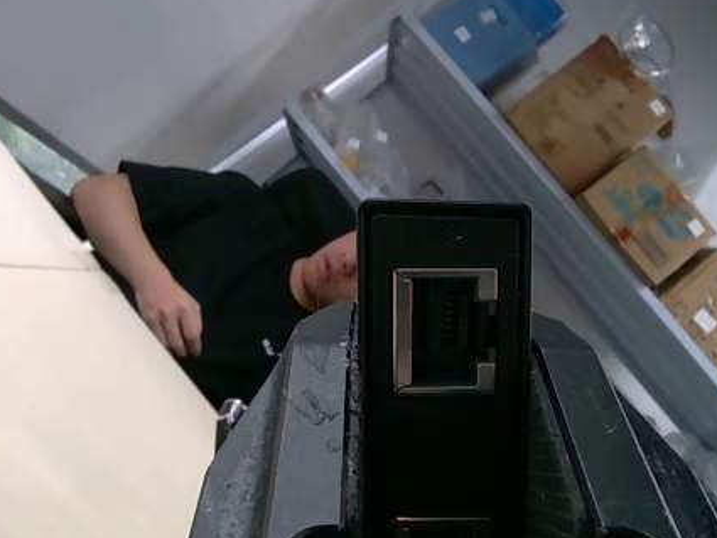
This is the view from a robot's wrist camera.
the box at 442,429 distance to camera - 8 cm
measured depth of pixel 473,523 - 8 cm
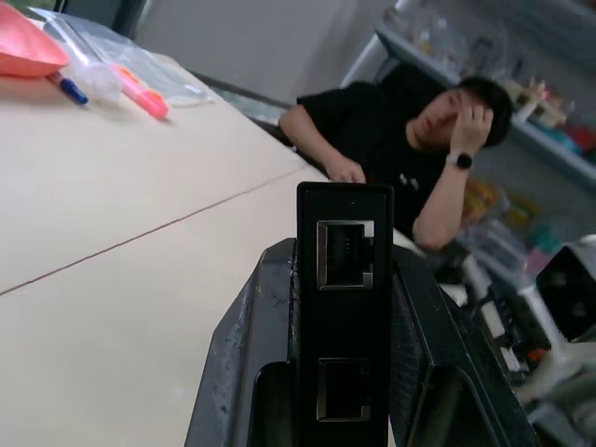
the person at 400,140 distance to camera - 105 cm
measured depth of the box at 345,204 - 8 cm
